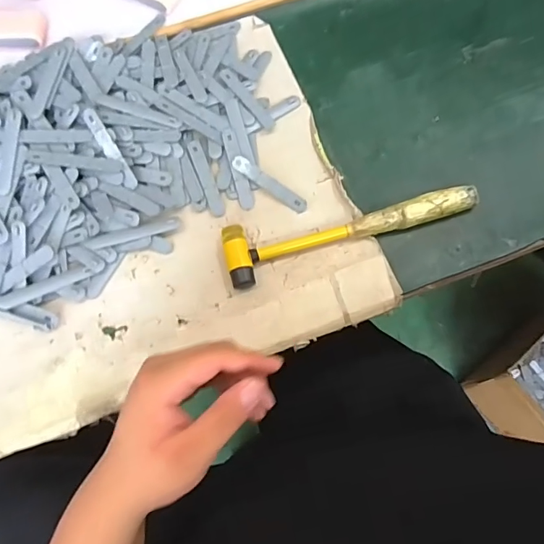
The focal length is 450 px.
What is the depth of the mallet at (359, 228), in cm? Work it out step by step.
Edge pixels: (225, 260), (478, 197)
Real span ≈ 26.9 cm
Span in the image = √((478 - 225)² + (260 - 197)²) = 261 px
Depth = focal length · real span / span in the image = 450 · 26.9 / 261 = 46.4 cm
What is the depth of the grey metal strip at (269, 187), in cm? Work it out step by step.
Edge pixels: (233, 159), (305, 210)
Real span ≈ 9.6 cm
Span in the image = √((305 - 233)² + (210 - 159)²) = 88 px
Depth = focal length · real span / span in the image = 450 · 9.6 / 88 = 49.1 cm
